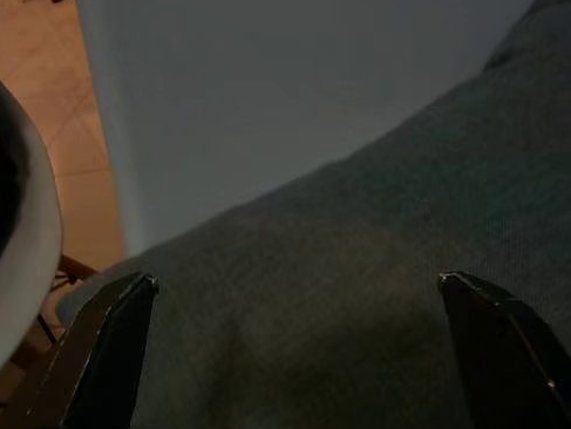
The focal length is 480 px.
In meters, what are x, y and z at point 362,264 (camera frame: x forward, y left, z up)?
(0.186, -0.030, -0.019)

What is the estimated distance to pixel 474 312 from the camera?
9.8cm

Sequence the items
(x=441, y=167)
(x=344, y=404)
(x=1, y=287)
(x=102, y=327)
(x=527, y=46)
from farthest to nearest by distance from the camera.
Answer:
(x=1, y=287) > (x=527, y=46) > (x=441, y=167) > (x=344, y=404) > (x=102, y=327)

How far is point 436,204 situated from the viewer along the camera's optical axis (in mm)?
200

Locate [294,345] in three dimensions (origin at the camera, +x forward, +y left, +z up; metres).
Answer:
(0.171, -0.003, -0.047)

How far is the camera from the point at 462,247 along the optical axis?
0.18 m

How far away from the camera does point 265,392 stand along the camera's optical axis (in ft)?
0.55

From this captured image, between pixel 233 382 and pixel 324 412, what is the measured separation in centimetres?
3.4

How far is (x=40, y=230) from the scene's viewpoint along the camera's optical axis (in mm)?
485

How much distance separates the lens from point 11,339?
406 mm

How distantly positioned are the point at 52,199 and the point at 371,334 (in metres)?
0.45

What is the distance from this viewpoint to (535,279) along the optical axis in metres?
0.17

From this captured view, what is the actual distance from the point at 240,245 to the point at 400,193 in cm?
7.2

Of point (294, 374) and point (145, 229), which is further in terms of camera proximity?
point (145, 229)

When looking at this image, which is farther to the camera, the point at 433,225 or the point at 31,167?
the point at 31,167

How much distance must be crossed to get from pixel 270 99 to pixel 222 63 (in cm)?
3.7

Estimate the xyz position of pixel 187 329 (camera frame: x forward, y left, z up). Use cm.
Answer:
(18.2, 3.8, -4.4)

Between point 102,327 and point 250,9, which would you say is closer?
point 102,327

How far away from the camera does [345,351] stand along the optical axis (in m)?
0.17

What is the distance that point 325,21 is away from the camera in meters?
0.31

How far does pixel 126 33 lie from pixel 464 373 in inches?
10.64

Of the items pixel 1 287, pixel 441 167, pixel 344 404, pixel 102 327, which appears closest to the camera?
pixel 102 327
